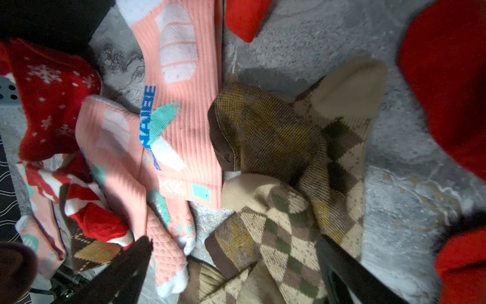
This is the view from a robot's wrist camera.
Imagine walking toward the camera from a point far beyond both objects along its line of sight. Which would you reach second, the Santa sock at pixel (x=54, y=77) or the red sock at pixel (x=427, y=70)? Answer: the red sock
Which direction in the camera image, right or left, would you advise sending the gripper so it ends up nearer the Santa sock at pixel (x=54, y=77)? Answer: left
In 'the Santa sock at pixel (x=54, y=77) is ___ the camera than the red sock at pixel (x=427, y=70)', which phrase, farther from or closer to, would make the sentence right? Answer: farther from
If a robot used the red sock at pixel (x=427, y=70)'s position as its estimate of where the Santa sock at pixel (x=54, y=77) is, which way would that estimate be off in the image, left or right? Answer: right
